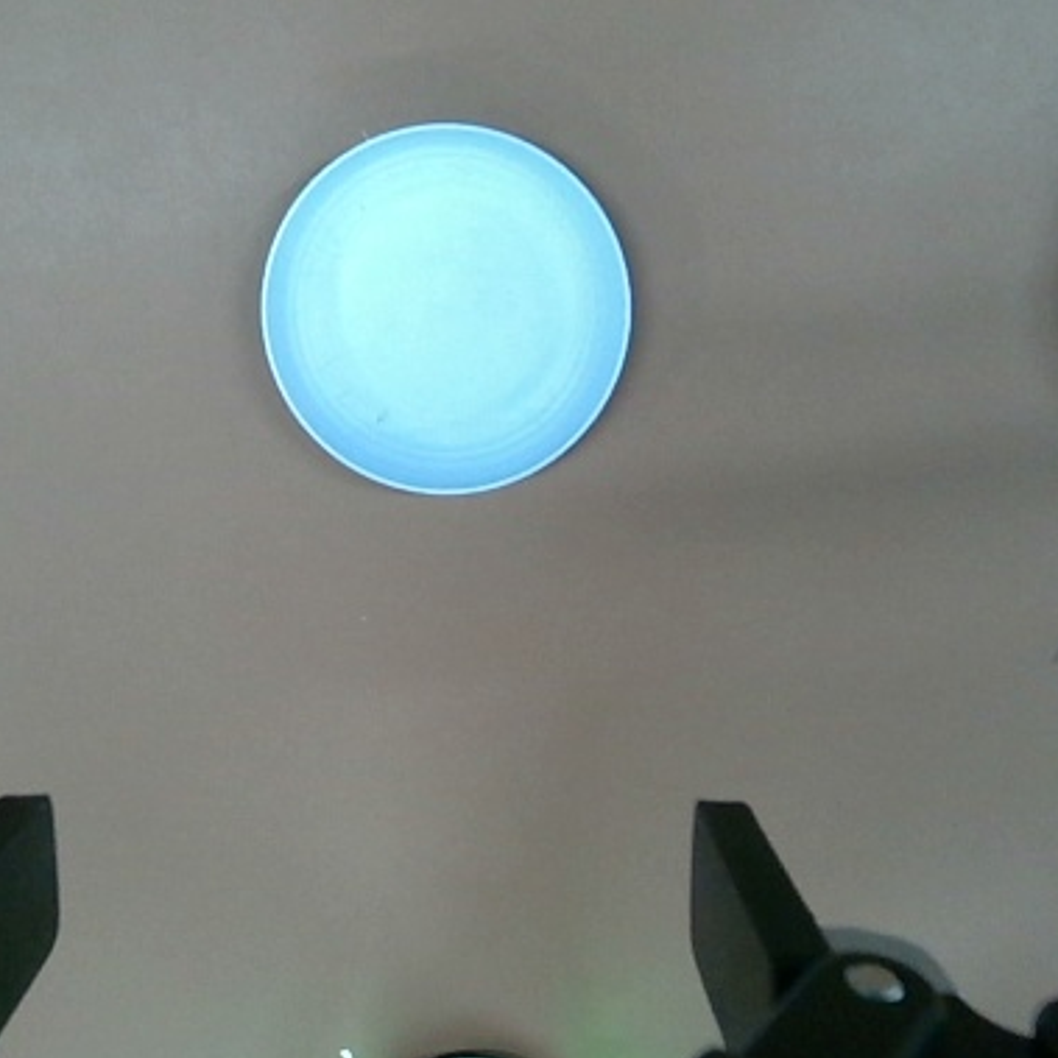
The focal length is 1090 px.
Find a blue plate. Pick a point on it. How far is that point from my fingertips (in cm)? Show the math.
Where the fingertips would meet: pixel (373, 864), depth ≈ 16.4 cm
Blue plate: pixel (448, 288), depth ≈ 59.6 cm
Forward = object depth − fingertip depth = 59.6 − 16.4 = 43.2 cm
Right of the fingertips ≈ 1.4 cm
Down from the fingertips ≈ -15.4 cm
Straight-line distance = √(forward² + right² + down²) = √(43.2² + 1.4² + (-15.4)²) = 45.9 cm
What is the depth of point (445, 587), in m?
0.64
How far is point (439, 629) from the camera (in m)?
0.64
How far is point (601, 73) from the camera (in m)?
0.57
